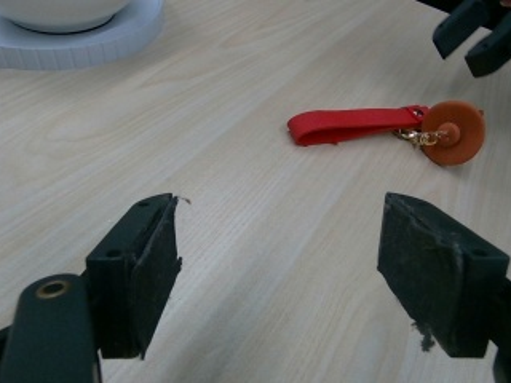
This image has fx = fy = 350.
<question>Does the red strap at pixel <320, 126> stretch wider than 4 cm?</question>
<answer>No</answer>
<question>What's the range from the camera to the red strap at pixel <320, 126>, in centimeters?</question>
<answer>21.7 cm</answer>
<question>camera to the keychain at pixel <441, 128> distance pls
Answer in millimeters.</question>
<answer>219 mm</answer>
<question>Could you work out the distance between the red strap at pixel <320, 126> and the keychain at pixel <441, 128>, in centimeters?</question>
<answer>7.8 cm</answer>
